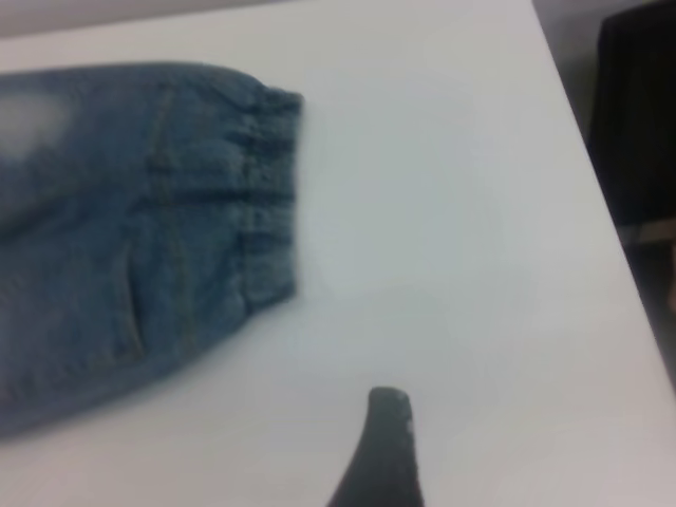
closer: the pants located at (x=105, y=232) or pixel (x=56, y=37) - the pants located at (x=105, y=232)
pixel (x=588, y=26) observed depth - 0.612 meters
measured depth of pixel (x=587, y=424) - 0.402 meters
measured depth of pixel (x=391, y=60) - 0.593 meters
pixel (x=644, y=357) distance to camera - 0.418 meters
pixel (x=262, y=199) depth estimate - 0.519 meters
